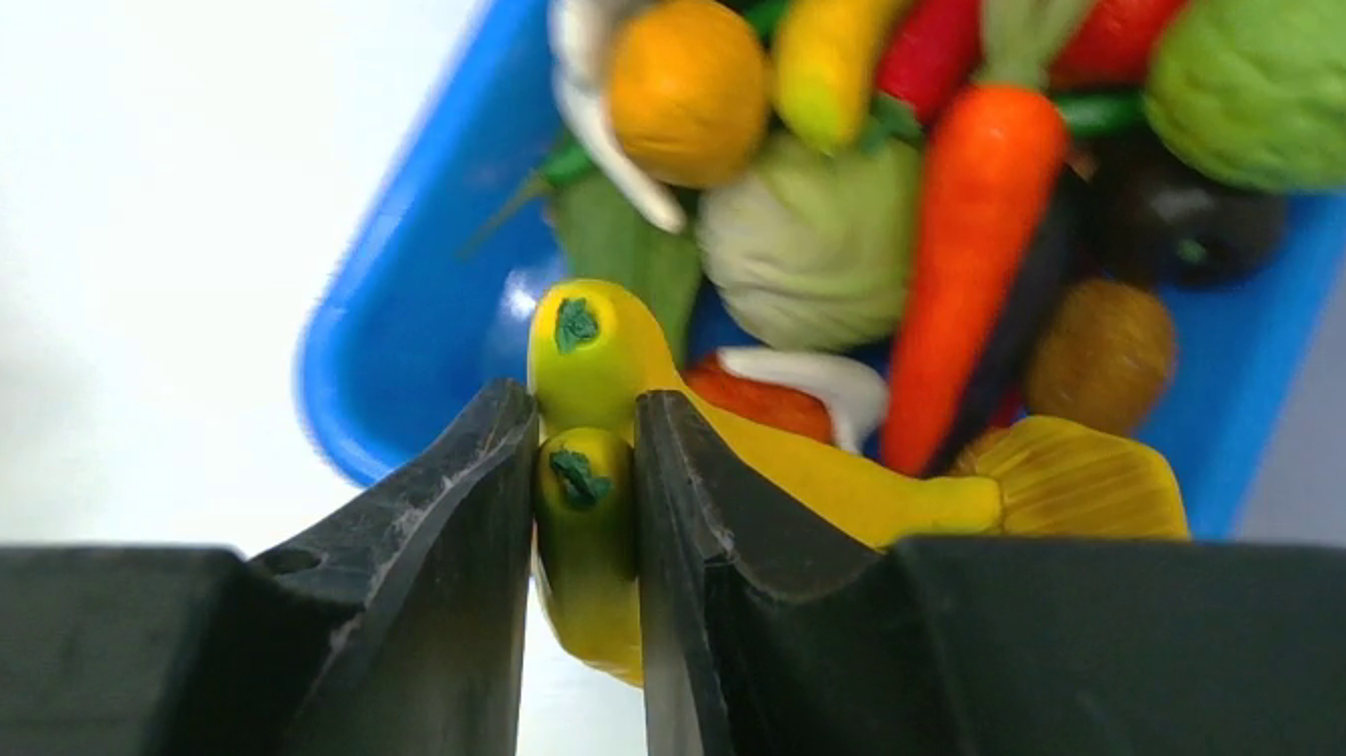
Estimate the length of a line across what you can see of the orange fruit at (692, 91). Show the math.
Physical size ≈ 5.2 cm
Opposite edges: (608, 91), (767, 91)
Size in the image = 767 - 608 = 159 px
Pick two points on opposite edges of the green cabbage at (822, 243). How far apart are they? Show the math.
Physical size ≈ 7.8 cm
Opposite edges: (697, 234), (910, 250)
Size in the image = sqrt((910 - 697)^2 + (250 - 234)^2) = 214 px
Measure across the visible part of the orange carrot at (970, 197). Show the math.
Physical size ≈ 3.8 cm
Opposite edges: (924, 183), (1039, 220)
Size in the image = sqrt((1039 - 924)^2 + (220 - 183)^2) = 121 px
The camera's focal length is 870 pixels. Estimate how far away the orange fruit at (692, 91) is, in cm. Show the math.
Distance = focal length * physical size / size in the image = 870 * 5.2 / 159 = 28.5 cm
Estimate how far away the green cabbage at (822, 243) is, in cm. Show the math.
Distance = focal length * physical size / size in the image = 870 * 7.8 / 214 = 31.7 cm
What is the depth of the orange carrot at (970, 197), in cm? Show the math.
Distance = focal length * physical size / size in the image = 870 * 3.8 / 121 = 27.3 cm
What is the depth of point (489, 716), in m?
0.09
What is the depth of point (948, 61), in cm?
30.0
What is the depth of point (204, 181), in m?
0.42
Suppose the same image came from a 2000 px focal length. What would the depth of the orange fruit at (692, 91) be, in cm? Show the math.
Distance = focal length * physical size / size in the image = 2000 * 5.2 / 159 = 65.4 cm
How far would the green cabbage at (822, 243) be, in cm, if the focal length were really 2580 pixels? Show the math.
Distance = focal length * physical size / size in the image = 2580 * 7.8 / 214 = 94.0 cm
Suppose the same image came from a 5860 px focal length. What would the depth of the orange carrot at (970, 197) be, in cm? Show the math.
Distance = focal length * physical size / size in the image = 5860 * 3.8 / 121 = 184.0 cm
